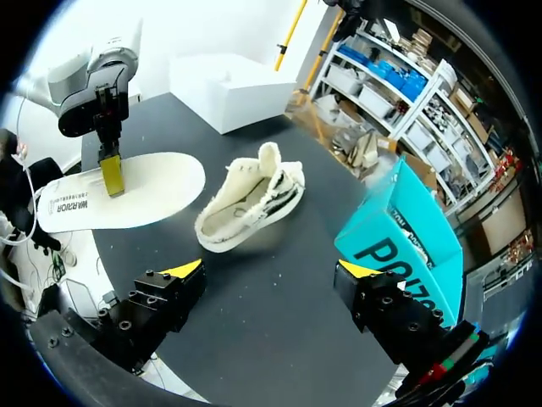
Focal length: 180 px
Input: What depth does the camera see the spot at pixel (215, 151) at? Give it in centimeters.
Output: 42.2cm
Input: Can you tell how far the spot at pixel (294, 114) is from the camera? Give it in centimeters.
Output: 209.5cm
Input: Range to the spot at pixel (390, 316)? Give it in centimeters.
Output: 4.9cm
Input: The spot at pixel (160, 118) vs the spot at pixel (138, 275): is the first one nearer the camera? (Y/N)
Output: N
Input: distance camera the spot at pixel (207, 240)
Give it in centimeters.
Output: 27.0cm
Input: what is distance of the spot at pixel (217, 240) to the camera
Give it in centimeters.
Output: 27.0cm
